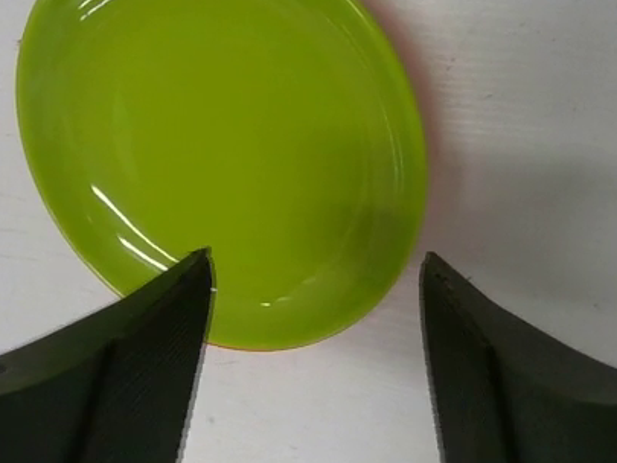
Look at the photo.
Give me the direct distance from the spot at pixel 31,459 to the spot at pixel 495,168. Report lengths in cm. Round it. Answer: The distance is about 16 cm.
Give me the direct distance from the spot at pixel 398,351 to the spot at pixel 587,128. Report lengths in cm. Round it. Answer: The distance is about 11 cm.
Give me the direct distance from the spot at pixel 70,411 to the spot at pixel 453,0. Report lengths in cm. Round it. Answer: The distance is about 15 cm.
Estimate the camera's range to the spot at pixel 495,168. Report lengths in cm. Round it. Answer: Depth: 19 cm.
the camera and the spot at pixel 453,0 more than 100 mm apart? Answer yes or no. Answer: yes
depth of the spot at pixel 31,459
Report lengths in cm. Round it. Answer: Depth: 7 cm.
